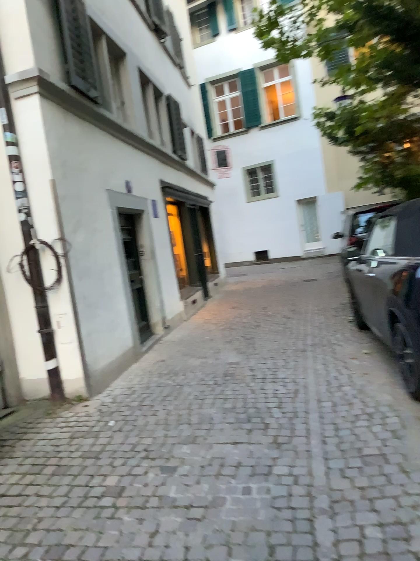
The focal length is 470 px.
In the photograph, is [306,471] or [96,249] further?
[96,249]

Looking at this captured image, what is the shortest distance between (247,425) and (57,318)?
2.04 meters

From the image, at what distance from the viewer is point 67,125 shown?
14.8 feet

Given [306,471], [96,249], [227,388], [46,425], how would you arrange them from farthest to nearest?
1. [96,249]
2. [227,388]
3. [46,425]
4. [306,471]

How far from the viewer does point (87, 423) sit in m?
3.69

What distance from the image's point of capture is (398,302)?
325cm

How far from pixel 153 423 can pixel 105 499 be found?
1.02 meters

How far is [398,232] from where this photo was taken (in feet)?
12.1

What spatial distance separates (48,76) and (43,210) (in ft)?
3.98

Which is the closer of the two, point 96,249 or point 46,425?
point 46,425

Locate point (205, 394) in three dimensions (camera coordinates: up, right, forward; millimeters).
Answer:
(-1045, -29, 4070)

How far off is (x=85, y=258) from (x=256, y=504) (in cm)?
296

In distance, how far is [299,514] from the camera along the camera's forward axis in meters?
2.20

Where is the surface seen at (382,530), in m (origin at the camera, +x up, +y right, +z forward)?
(-1.10, 0.75, 2.01)

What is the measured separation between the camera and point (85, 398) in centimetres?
431

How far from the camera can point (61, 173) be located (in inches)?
170

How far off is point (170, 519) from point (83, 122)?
394 cm

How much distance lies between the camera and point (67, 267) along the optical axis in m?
4.24

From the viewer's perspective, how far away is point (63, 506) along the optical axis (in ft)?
8.27

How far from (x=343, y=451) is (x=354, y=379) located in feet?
4.21

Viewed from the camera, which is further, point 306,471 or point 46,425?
point 46,425

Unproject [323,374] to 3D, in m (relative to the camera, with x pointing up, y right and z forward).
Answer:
(-0.90, 1.03, 4.18)

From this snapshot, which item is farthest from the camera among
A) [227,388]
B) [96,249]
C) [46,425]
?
[96,249]
